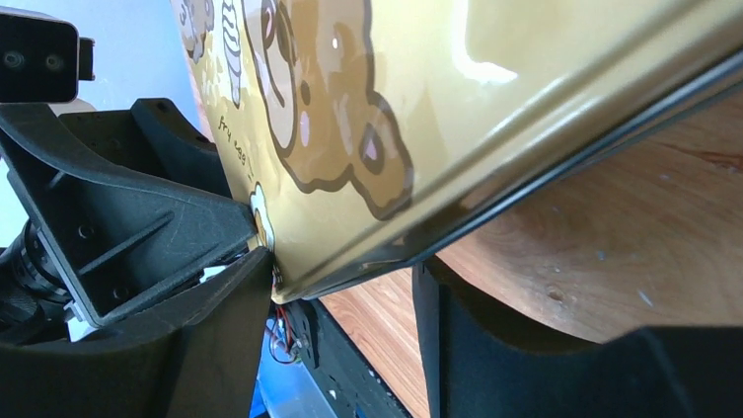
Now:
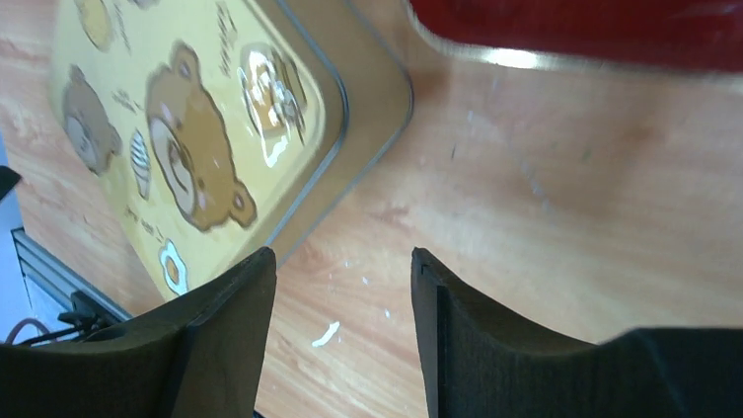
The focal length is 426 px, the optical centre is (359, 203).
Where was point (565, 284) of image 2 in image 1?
out of view
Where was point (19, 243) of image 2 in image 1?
hidden
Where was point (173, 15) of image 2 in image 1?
out of view
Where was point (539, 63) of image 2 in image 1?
out of view
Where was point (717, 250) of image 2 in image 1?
out of view
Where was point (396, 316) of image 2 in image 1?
hidden
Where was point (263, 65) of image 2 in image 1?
out of view
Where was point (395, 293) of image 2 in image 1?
hidden
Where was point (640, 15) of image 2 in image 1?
out of view
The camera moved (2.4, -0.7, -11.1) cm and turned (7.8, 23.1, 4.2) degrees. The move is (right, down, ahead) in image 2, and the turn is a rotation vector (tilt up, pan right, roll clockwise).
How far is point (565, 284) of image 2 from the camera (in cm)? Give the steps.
In image 1: out of view, so can't triangulate
Depth by eye ≈ 17.0 cm
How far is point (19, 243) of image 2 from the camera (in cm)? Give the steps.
In image 1: hidden, so can't triangulate
Depth by eye ≈ 63.0 cm
